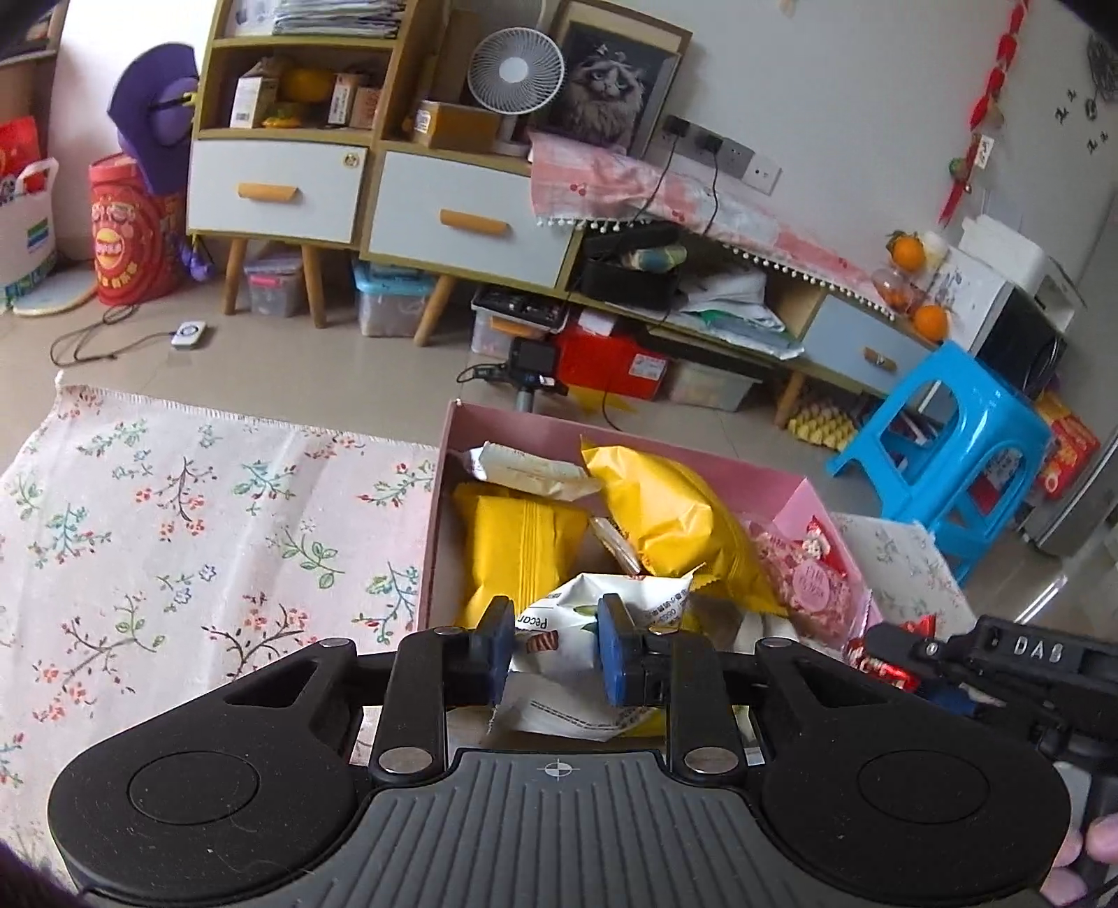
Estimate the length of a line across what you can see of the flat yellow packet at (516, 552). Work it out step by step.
Actual size: about 5.5 cm
Edge pixels: (464, 554), (581, 550)
Apparent size = sqrt((581 - 464)^2 + (554 - 550)^2) = 117 px
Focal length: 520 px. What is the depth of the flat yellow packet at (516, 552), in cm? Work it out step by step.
Depth = focal length * actual size / apparent size = 520 * 5.5 / 117 = 24.4 cm
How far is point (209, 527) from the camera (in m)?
0.230
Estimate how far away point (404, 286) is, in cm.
96.4
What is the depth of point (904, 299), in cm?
114.1
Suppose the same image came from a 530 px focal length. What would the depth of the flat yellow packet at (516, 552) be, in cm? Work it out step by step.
Depth = focal length * actual size / apparent size = 530 * 5.5 / 117 = 24.9 cm
